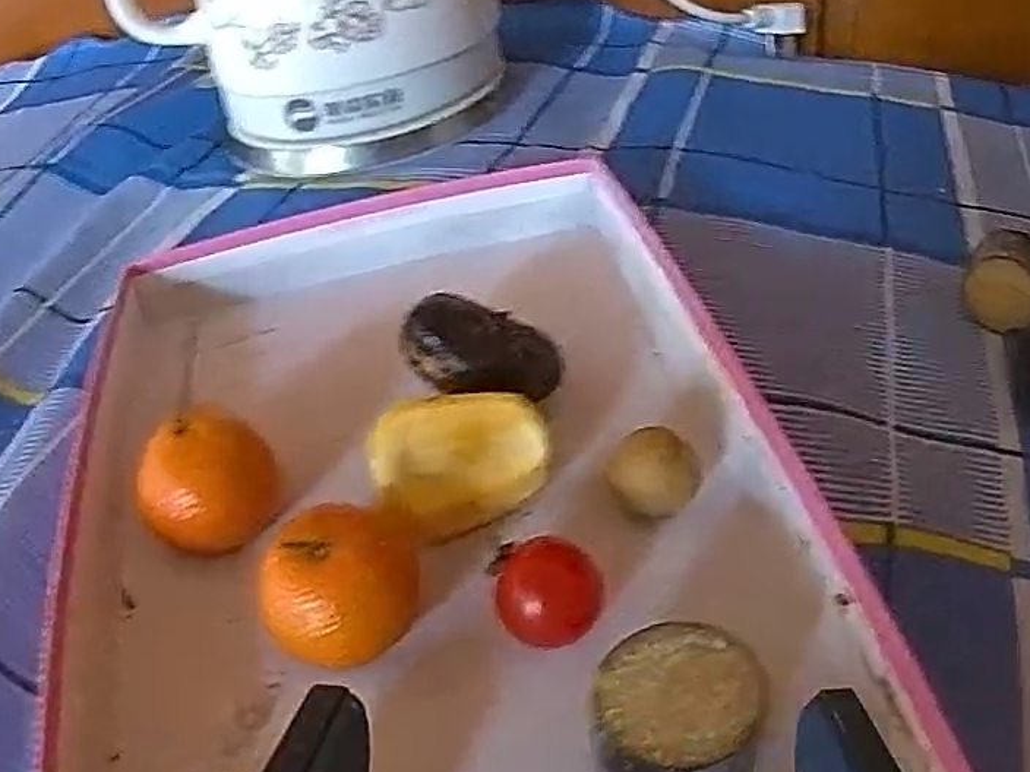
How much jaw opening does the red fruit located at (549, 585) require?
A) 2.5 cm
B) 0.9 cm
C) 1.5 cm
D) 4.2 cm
A)

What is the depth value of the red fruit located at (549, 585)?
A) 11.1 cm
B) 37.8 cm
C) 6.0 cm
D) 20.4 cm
D)

